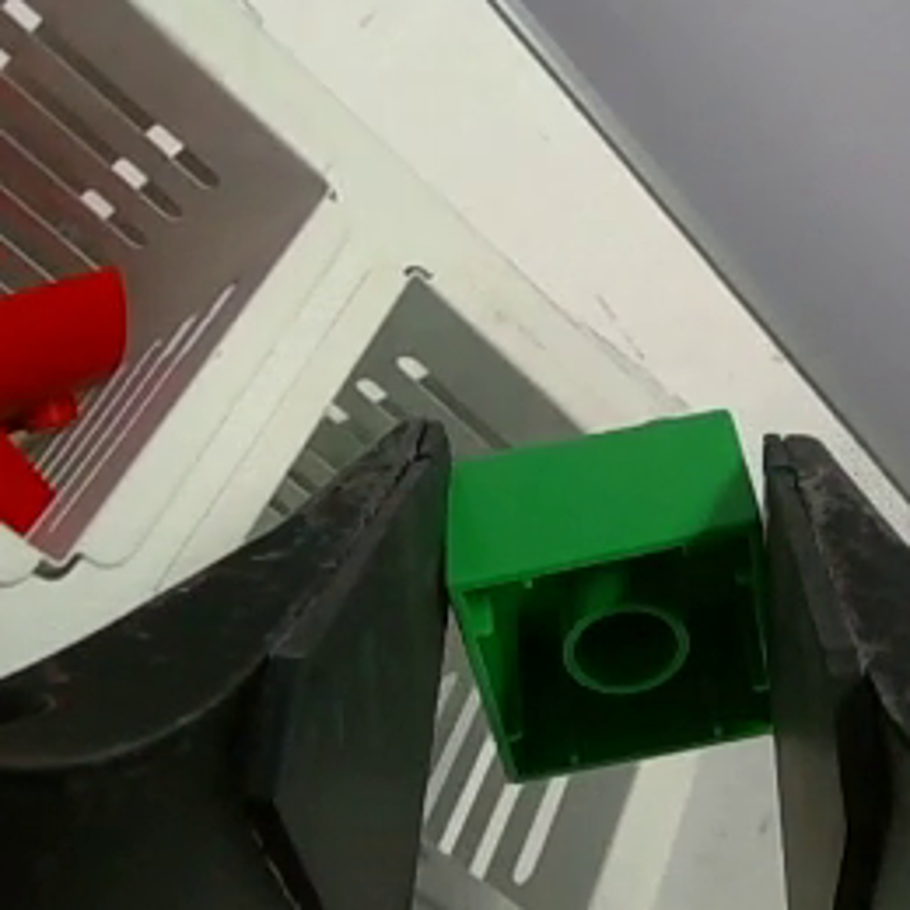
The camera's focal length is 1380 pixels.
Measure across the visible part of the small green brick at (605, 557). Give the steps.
True size ≈ 3.5 cm
Endpoints: (582, 440), (644, 756)
Size in pixels = √((644 - 582)² + (756 - 440)²) = 322 px
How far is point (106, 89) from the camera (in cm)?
21.4
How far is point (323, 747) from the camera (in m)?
0.090
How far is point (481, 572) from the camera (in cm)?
13.5
